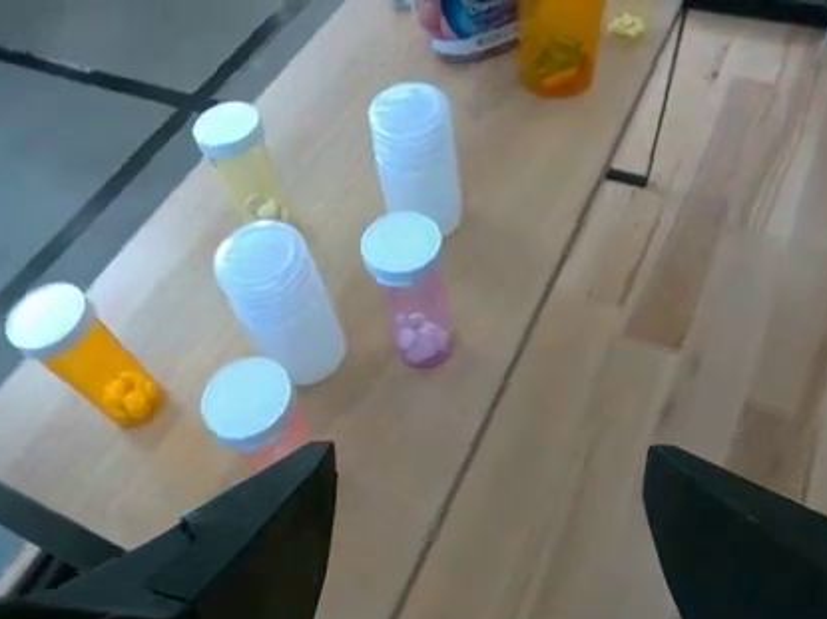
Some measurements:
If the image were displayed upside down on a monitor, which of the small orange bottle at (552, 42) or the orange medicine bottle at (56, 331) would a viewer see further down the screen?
the small orange bottle

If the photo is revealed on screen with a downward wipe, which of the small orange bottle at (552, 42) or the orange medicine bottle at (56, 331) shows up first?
the small orange bottle

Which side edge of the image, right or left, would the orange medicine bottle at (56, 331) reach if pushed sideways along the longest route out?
right

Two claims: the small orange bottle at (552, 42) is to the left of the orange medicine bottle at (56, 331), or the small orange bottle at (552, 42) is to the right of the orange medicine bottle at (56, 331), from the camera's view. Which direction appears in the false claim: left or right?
left

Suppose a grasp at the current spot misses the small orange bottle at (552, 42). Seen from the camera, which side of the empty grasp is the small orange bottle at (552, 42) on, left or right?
right

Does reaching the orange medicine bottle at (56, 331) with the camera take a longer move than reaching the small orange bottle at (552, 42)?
no

